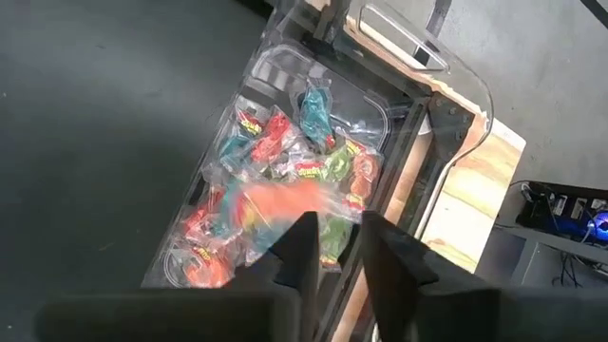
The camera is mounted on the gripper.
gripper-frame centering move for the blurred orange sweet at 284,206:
Left 3.0 cm, down 5.7 cm
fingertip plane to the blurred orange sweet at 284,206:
12.6 cm
